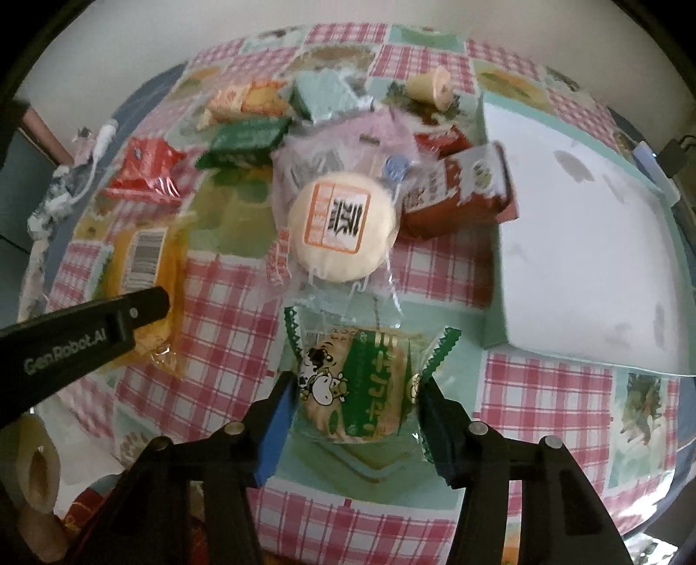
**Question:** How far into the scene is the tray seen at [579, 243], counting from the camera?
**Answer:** 5.9 in

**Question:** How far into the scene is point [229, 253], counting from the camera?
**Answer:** 6.7 in

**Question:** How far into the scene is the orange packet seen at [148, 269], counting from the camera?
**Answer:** 4.8 in

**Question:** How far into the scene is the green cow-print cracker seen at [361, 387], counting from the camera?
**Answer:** 4.1 in

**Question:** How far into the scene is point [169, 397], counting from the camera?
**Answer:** 5.5 in

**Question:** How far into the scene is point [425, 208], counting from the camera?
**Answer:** 5.5 in

